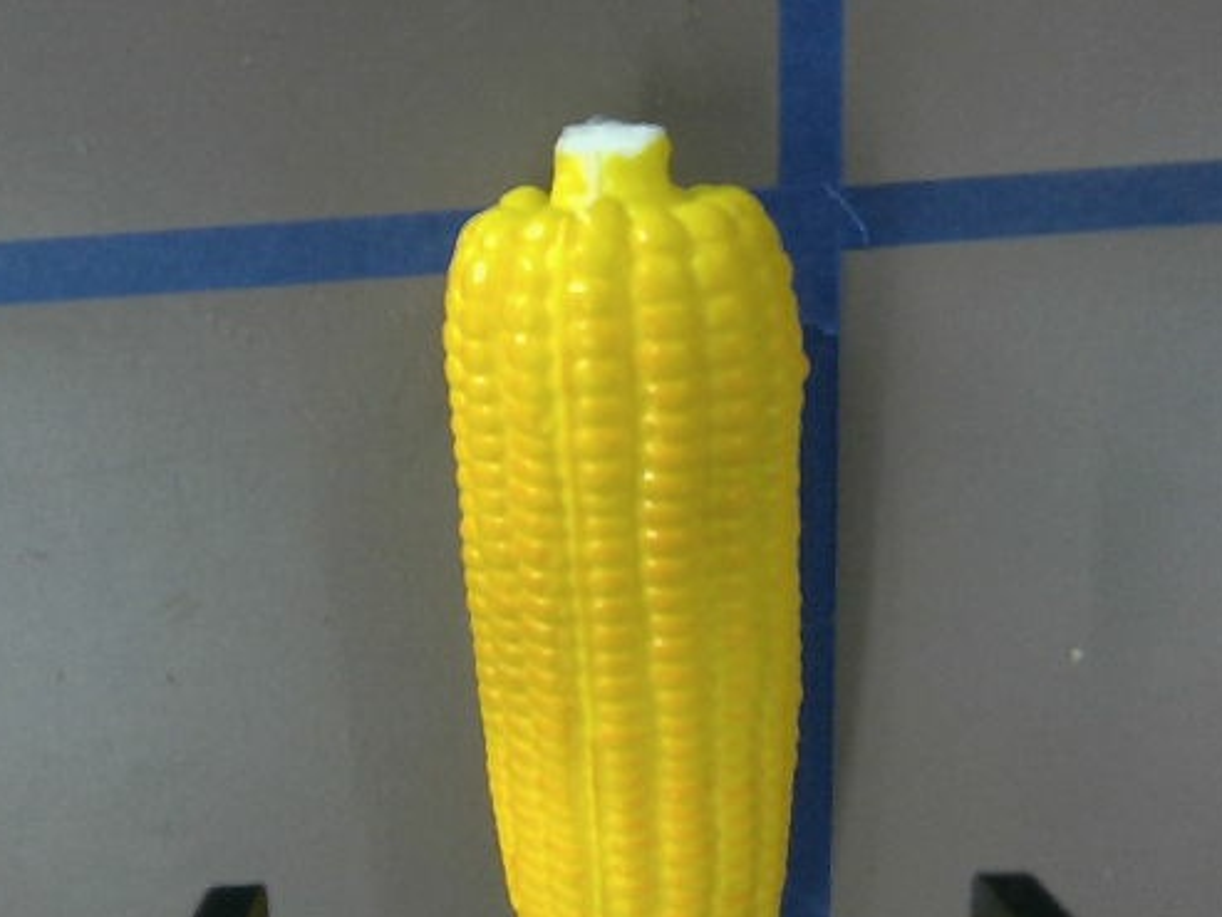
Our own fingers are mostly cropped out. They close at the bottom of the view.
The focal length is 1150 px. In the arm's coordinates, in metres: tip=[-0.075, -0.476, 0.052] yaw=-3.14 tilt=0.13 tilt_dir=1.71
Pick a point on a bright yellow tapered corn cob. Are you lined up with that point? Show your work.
Bright yellow tapered corn cob: at (625, 345)
Spot straight below the gripper: (609, 877)
Gap right in the picture: about 0.002 m
Gap up in the picture: about 0.078 m
Picture right, in the arm's axes = (cos(yaw), sin(yaw)) = (cos(-3.14), sin(-3.14)) = (-1.000, -0.002)
Picture up, in the arm's axes = (-sin(yaw), cos(yaw)) = (0.002, -1.000)
Move = gap right * picture right + gap up * picture up = 0.002 * (-1.000, -0.002) + 0.078 * (0.002, -1.000) = (-0.002, -0.078) m
Target = tip + move = (-0.075, -0.476) + (-0.002, -0.078) = (-0.077, -0.554) m
Distance to move = sqrt((-0.002)^2 + (-0.078)^2) = 0.078 m
Lined up (within 0.02 m)? 0.078 >= 0.02, so no
